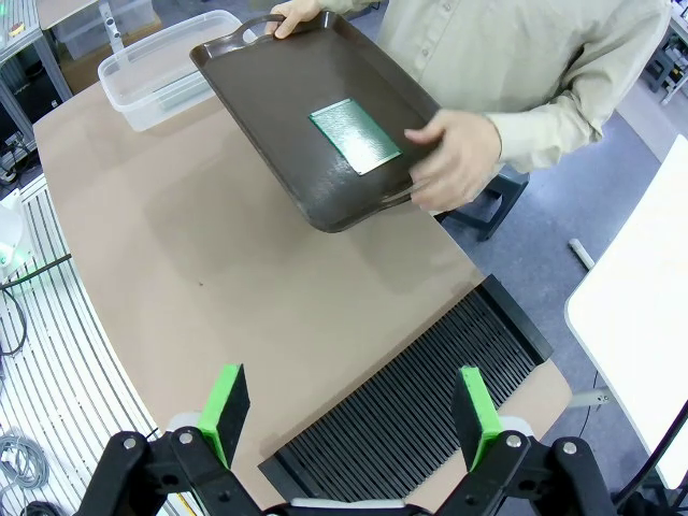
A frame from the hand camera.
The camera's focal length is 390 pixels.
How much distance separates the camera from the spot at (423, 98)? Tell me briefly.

Approximately 0.564 metres.

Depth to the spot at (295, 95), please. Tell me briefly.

Looks like 0.550 metres.

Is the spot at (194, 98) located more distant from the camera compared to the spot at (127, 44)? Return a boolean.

false

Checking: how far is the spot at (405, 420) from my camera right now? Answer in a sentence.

The camera is 0.552 metres from the spot at (405, 420).

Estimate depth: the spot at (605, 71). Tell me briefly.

Somewhere near 0.429 metres.

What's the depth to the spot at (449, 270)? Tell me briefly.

Roughly 0.673 metres from the viewpoint.

